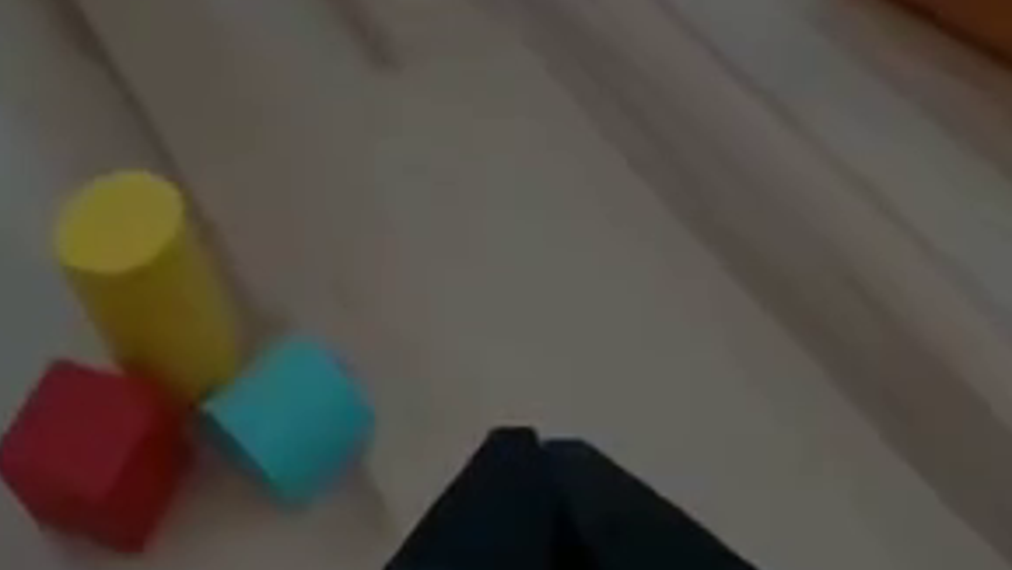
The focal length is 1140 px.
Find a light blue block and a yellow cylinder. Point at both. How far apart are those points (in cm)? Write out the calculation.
Light blue block: at (285, 417), depth ≈ 26.9 cm
Yellow cylinder: at (145, 274), depth ≈ 24.6 cm
Offset across the image ≈ 4.3 cm
Depth offset = 26.9 - 24.6 = 2.3 cm
Total distance = √(offset across the image² + depth offset²) = √(4.3² + 2.3²) = 4.9 cm
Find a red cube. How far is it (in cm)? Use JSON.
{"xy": [89, 452], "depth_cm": 25.0}
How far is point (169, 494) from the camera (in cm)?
27.3
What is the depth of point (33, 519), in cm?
27.5
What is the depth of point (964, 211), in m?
0.314
